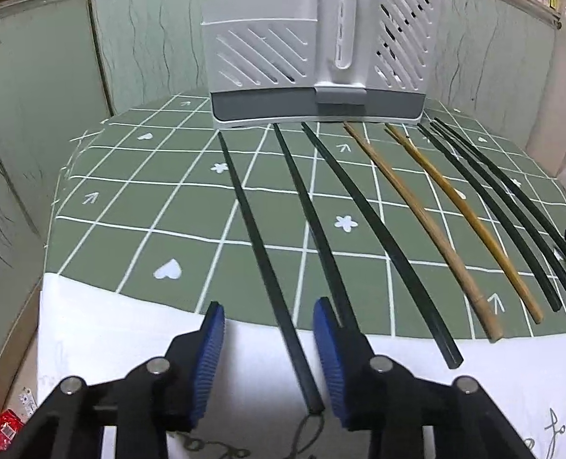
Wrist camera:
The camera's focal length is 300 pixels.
Operator: Say whether the grey slatted utensil holder seen at <267, 44> is located less than 16 inches from the camera that shot this. (yes/no)
Robot: Yes.
Operator: how far away is the green cloth seen at <151, 217> from the camera in this shot
No need to be exact.
Robot: Approximately 7 inches.
Operator: Please report the distance between the lens and the point at <361, 73>. No need to be exact.
Robot: Approximately 10 inches.
